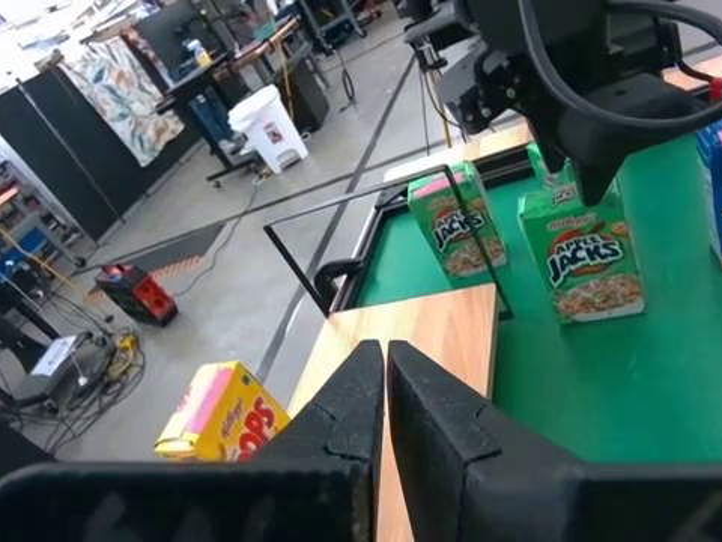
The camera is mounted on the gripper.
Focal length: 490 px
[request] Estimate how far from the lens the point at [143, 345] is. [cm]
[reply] Roughly 285.3 centimetres
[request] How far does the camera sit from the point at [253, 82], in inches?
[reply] Roughly 173.0 inches
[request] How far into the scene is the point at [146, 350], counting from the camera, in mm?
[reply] Roughly 2797 millimetres
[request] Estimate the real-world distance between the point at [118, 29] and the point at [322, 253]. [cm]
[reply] Roughly 430.6 centimetres
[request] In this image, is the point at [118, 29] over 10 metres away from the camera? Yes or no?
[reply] No
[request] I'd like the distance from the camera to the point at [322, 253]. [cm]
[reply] Roughly 265.5 centimetres
